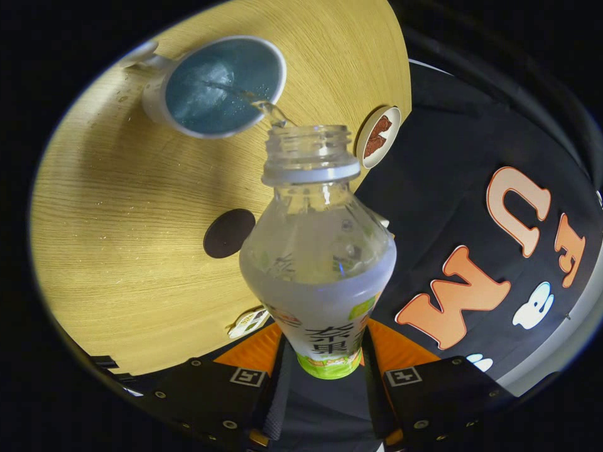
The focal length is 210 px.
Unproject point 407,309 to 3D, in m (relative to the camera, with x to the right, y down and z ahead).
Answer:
(0.338, 0.313, 0.551)

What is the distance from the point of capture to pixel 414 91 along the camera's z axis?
24.34 inches

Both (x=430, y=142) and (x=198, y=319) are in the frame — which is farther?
(x=430, y=142)

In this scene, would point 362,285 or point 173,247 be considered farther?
point 173,247

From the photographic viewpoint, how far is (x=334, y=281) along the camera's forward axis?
0.206ft

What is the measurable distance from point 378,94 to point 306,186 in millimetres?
492

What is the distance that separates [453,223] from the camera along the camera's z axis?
52.9 cm

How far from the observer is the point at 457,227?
519 millimetres

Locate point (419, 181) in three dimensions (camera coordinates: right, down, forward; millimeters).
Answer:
(393, -181, 599)

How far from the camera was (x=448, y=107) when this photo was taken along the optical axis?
54.7 cm

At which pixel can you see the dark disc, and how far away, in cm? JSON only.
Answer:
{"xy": [227, 232], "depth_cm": 37.0}

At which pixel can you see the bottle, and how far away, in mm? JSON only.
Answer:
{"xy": [318, 264], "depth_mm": 65}

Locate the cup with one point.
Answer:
(224, 85)

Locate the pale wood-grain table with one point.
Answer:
(110, 264)

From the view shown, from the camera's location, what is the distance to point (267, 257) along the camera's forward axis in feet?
0.235

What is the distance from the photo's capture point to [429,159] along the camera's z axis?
1.934 feet

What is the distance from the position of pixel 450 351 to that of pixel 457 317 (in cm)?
16.4

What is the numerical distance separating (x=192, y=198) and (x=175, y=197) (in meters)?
0.028

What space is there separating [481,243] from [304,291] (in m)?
0.698

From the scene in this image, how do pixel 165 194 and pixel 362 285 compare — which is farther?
pixel 165 194

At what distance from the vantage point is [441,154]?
1.869 feet
